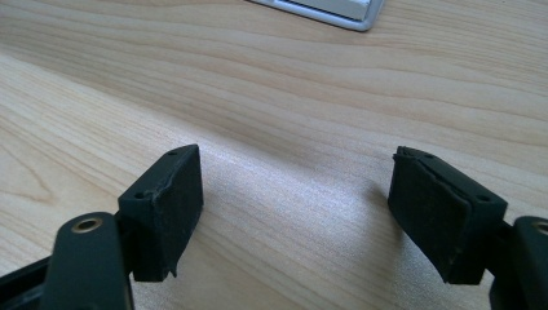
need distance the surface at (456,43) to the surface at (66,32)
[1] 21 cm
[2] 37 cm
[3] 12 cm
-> 1
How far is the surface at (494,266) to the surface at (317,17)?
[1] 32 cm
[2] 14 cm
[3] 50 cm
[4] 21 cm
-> 2
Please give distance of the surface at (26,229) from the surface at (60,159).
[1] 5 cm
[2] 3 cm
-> 2
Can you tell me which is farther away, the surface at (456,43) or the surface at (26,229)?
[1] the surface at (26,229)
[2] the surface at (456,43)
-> 2
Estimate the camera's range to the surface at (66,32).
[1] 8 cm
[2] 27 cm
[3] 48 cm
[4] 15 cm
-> 4
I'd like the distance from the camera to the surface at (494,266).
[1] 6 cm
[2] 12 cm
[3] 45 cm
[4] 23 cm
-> 1
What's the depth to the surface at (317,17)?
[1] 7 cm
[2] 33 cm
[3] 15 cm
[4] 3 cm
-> 3
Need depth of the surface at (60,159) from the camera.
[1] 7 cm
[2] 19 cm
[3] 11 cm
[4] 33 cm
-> 3
